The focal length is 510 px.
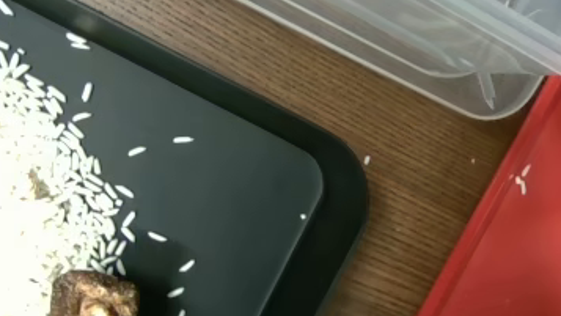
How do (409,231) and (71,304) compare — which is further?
(409,231)

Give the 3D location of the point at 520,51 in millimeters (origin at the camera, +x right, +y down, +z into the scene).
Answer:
(50, -23, 103)

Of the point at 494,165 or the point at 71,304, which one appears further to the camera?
the point at 494,165

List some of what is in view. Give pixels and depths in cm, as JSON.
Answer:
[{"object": "black tray", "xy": [241, 220], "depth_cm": 20.4}]

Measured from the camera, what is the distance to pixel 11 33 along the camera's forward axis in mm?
195

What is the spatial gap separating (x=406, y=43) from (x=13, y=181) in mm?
151

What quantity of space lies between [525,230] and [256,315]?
0.121m

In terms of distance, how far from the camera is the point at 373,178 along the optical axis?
0.206 meters

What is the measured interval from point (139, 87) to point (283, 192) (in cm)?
6.5

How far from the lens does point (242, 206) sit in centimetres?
20.3

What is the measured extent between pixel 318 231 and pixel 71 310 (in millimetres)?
92

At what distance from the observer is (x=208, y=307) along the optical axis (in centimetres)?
20.7

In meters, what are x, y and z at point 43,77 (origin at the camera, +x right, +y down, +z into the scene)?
(-0.081, -0.027, 0.197)

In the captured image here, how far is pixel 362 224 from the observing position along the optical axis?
205 millimetres

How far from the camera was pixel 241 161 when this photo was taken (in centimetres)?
20.2

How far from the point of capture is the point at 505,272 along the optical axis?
209 millimetres

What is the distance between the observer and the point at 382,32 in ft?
0.630
